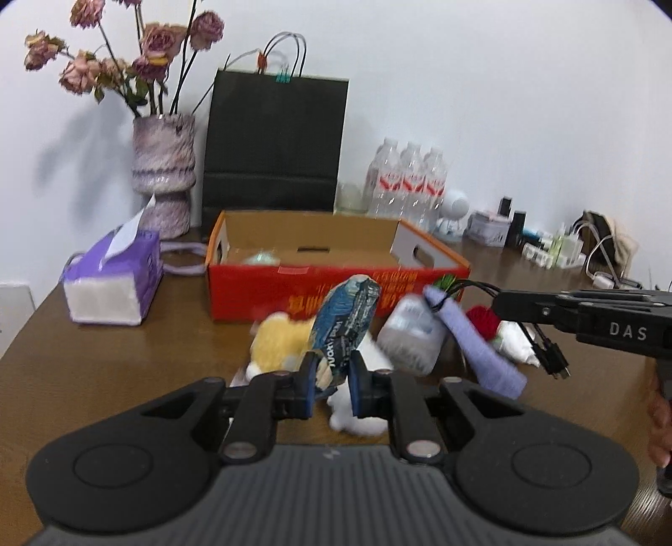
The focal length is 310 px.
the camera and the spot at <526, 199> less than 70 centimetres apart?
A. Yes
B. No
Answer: B. No
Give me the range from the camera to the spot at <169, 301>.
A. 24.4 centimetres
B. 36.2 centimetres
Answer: B. 36.2 centimetres
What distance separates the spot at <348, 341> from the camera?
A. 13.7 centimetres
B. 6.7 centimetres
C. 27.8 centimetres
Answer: A. 13.7 centimetres
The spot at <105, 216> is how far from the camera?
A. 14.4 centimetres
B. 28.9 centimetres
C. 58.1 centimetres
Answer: C. 58.1 centimetres
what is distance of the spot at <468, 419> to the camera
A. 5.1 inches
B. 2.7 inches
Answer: B. 2.7 inches
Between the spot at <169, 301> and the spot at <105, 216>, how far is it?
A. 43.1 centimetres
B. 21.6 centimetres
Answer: A. 43.1 centimetres
